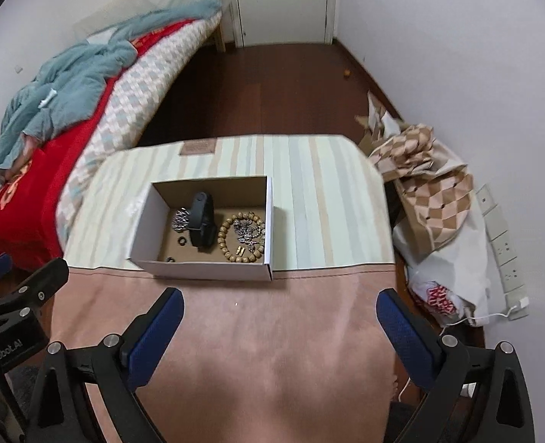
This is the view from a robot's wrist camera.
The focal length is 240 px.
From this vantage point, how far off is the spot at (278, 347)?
Around 26.5 centimetres.
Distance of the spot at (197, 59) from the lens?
About 174.1 centimetres from the camera.
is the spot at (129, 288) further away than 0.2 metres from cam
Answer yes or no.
yes
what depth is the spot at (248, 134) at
Roughly 113.2 centimetres from the viewpoint.
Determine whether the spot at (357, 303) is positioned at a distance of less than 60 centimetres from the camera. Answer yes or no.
yes
